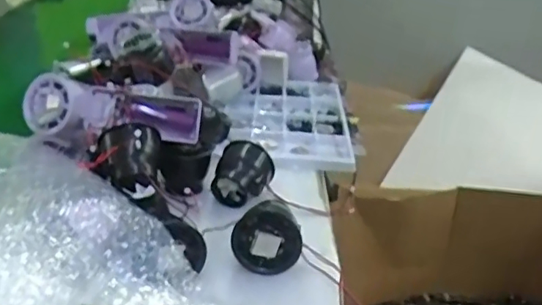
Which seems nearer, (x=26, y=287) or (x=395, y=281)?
(x=26, y=287)

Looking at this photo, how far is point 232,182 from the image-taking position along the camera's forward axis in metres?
0.55

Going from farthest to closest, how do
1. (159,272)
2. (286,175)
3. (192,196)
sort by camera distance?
(286,175) > (192,196) > (159,272)

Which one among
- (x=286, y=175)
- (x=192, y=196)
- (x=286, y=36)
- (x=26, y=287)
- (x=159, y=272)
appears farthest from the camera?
(x=286, y=36)

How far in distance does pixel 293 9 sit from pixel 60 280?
90.1cm

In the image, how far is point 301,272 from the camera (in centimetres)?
47.1

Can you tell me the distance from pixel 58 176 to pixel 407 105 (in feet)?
4.84

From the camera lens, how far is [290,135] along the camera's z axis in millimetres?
679

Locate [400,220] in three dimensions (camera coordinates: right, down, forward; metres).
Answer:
(0.242, 0.127, 1.044)

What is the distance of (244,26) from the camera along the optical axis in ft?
3.20

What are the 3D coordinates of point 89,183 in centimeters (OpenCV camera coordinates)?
(-14.8, 2.5, 45.7)

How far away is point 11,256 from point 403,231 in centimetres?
81.5

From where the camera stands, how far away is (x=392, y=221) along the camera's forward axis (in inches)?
41.01

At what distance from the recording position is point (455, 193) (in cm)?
107.6

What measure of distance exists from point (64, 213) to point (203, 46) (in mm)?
376

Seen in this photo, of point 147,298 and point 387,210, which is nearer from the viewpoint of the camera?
point 147,298

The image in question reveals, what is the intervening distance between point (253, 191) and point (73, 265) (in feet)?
0.68

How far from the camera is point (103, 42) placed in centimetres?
77.3

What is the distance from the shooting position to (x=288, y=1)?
1180 millimetres

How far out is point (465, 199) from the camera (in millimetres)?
1048

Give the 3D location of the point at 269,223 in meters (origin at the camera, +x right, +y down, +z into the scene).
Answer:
(-0.001, 0.058, 0.455)

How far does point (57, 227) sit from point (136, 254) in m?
0.06

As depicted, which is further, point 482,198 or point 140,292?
point 482,198
